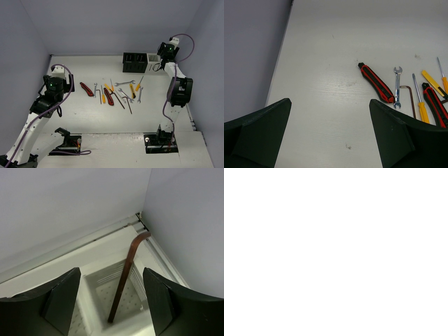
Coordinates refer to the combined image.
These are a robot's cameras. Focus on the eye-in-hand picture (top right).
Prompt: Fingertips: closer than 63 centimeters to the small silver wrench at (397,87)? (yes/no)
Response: yes

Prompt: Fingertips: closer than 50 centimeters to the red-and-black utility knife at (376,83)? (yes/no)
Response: yes

